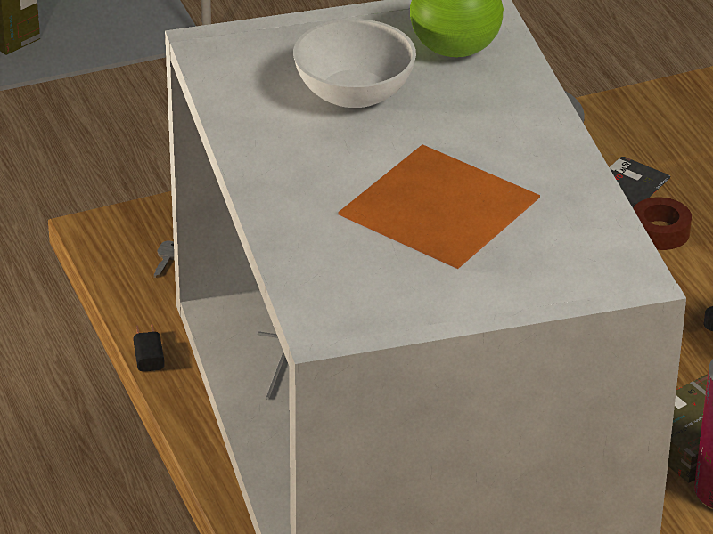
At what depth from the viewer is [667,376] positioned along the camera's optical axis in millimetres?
1940

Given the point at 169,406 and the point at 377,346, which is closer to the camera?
the point at 377,346

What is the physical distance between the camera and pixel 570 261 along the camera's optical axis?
1.931 metres

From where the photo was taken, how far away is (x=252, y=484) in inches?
84.08

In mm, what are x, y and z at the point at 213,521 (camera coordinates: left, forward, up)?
(114, 2126, -203)

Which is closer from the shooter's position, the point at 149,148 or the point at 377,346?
the point at 377,346

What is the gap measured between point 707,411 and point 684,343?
21.8cm

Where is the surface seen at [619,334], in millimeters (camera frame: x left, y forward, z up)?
(-187, 1902, -48)

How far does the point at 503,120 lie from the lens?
6.785ft

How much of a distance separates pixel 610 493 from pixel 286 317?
0.982 ft

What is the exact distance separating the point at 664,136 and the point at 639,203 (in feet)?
0.451

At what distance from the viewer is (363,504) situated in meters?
1.937

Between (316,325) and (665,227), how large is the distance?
61.8 centimetres

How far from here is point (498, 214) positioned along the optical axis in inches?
77.57

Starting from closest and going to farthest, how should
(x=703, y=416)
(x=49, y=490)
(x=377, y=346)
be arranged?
(x=377, y=346)
(x=703, y=416)
(x=49, y=490)

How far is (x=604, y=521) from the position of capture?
201.7 cm

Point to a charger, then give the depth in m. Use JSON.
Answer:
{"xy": [148, 351], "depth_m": 2.265}

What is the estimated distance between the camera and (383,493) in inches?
76.24

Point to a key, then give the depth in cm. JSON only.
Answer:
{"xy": [166, 254], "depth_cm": 239.0}
